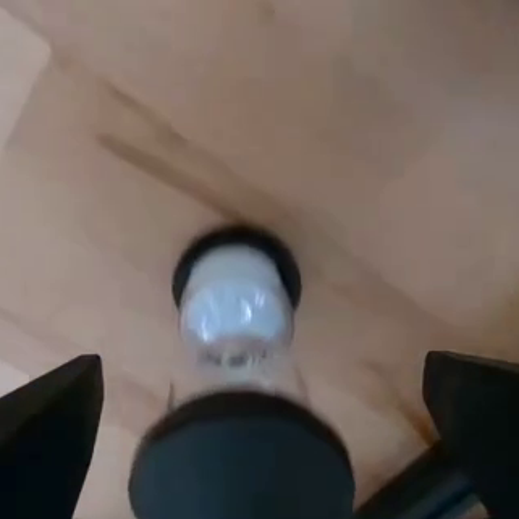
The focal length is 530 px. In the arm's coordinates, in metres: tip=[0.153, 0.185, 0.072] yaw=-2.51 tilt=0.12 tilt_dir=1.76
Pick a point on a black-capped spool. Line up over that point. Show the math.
Black-capped spool: pixel (238, 388)
Spot straight below the gripper: (271, 376)
Gap right in the picture ≈ -0.007 m
Gap up in the picture ≈ 0.001 m
Picture right, in the arm's axes = (cos(yaw), sin(yaw)) = (cos(-2.51), sin(-2.51)) = (-0.807, -0.590)
Picture up, in the arm's axes = (-sin(yaw), cos(yaw)) = (0.590, -0.807)
Move = gap right × picture right + gap up × picture up = -0.007 × (-0.807, -0.590) + 0.001 × (0.590, -0.807) = (0.006, 0.003) m
Goal = tip + move = (0.153, 0.185) + (0.006, 0.003) = (0.159, 0.188) m
Distance to move = √(0.006² + 0.003²) = 0.007 m
Lined up already (within 0.02 m)? 0.007 < 0.02, so yes
